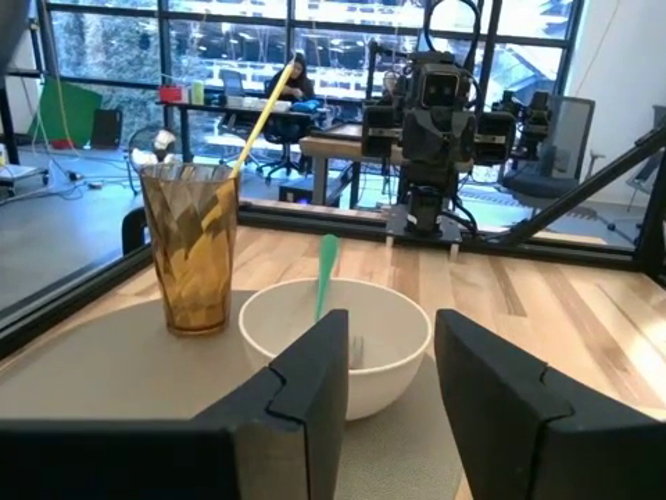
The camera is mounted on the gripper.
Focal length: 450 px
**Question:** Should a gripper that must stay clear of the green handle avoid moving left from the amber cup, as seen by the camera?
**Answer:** No

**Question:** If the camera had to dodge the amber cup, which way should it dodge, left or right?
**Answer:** Right

